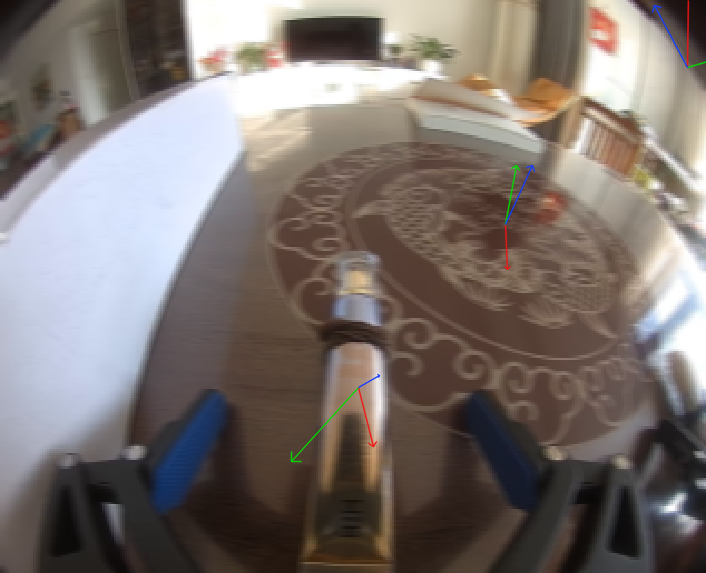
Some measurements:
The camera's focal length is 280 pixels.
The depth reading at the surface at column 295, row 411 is 0.117 metres.
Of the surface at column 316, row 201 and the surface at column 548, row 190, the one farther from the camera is the surface at column 548, row 190.
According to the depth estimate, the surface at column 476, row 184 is 0.261 metres from the camera.
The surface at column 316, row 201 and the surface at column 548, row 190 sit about 0.281 metres from each other.
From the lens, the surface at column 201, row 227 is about 0.206 metres away.
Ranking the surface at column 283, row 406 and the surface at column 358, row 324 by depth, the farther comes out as the surface at column 283, row 406.
